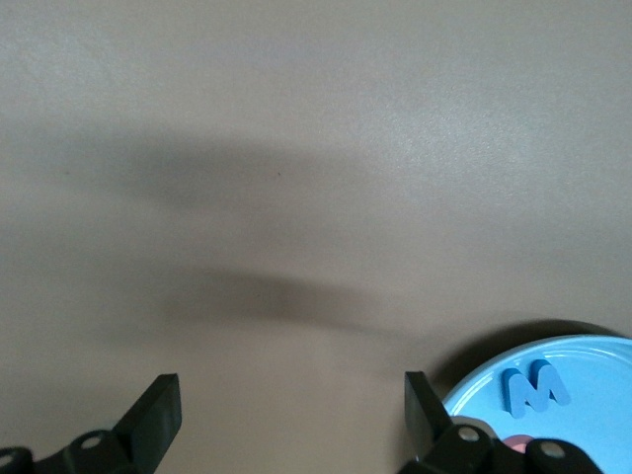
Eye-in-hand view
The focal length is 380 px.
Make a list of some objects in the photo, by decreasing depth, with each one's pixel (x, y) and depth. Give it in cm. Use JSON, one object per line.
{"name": "blue plate", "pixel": [577, 390], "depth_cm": 24.5}
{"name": "blue letter M", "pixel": [545, 383], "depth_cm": 23.7}

